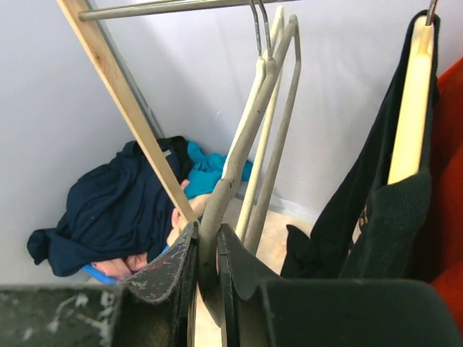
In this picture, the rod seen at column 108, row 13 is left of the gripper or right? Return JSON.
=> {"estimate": "left"}
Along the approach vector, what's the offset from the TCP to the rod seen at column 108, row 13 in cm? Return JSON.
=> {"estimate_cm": 26.2}
